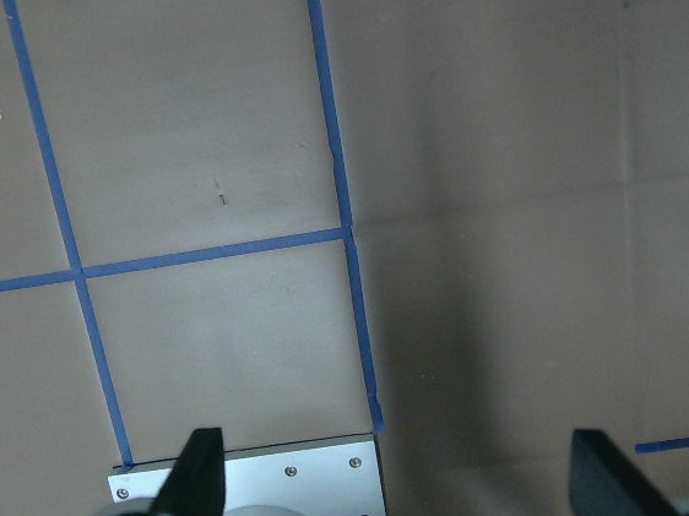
Find the distance between the surface at (x=479, y=197) and the camera.
a: 48 centimetres
b: 104 centimetres
a: 48 centimetres
What's the distance from my viewpoint to the surface at (x=567, y=330)?
a: 185 centimetres
b: 120 centimetres
c: 78 centimetres
d: 51 centimetres
d: 51 centimetres
What depth would a depth sensor at the camera report for the surface at (x=433, y=251)?
a: 24 centimetres
b: 49 centimetres
b: 49 centimetres
The surface at (x=298, y=197) — depth?
a: 80 centimetres
b: 48 centimetres
b: 48 centimetres
Between the surface at (x=7, y=439) and the surface at (x=352, y=403), what's the distance?
a: 138 centimetres
b: 67 centimetres
c: 285 centimetres
d: 33 centimetres
d: 33 centimetres
